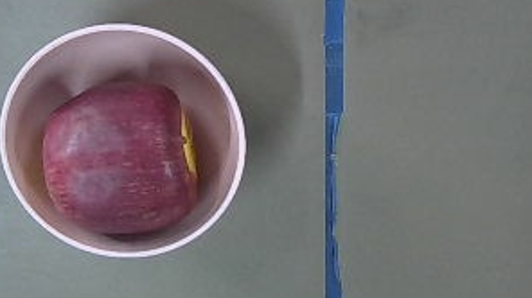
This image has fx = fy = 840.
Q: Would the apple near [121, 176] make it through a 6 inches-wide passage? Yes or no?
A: Yes
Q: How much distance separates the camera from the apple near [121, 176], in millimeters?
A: Approximately 389 millimeters
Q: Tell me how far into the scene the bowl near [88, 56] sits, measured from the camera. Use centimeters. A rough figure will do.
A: Approximately 44 centimeters
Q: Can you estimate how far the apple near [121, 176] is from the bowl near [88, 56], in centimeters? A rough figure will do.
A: Approximately 8 centimeters
